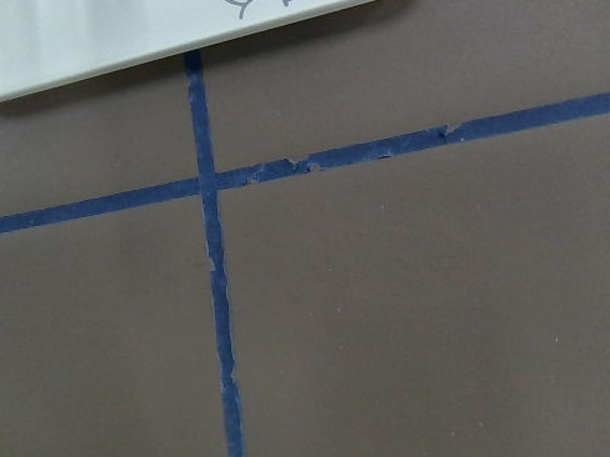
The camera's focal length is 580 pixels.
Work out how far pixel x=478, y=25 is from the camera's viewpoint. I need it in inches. I'd say 11.4 inches.
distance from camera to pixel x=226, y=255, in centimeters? 31.5 centimeters or so.
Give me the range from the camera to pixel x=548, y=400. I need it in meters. About 0.264 meters.
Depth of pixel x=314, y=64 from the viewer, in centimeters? Close to 31.2 centimeters.
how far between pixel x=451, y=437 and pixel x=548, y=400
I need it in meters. The distance is about 0.048 meters.
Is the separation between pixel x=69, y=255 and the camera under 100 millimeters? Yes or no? no
